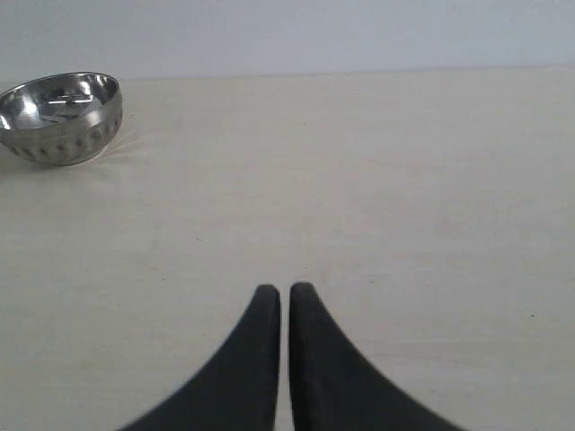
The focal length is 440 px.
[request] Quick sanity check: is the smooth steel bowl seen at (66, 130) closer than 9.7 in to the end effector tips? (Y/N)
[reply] N
